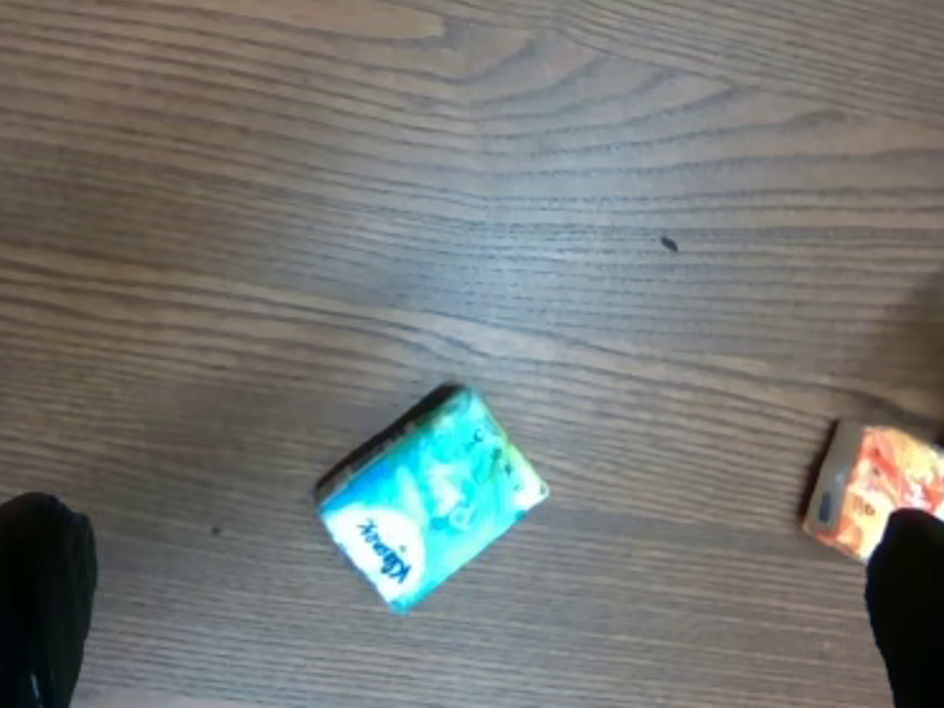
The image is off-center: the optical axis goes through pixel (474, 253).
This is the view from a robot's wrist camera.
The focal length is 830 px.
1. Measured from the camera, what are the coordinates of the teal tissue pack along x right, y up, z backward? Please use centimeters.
-1.3, -8.9, -31.0
